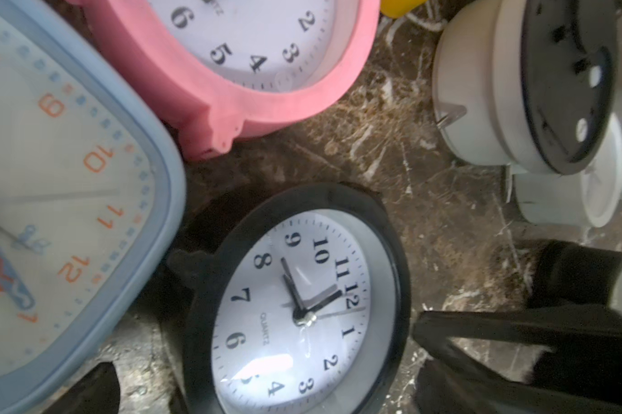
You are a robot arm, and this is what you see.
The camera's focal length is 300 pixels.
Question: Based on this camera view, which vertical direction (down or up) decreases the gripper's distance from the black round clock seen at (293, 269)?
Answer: up

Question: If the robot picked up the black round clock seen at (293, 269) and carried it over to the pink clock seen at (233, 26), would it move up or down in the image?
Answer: up

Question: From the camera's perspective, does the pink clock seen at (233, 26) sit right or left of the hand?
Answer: left

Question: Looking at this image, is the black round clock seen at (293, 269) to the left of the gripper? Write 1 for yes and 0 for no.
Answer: 0

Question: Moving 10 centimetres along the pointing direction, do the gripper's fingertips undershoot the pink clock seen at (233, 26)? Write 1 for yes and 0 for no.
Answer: 0

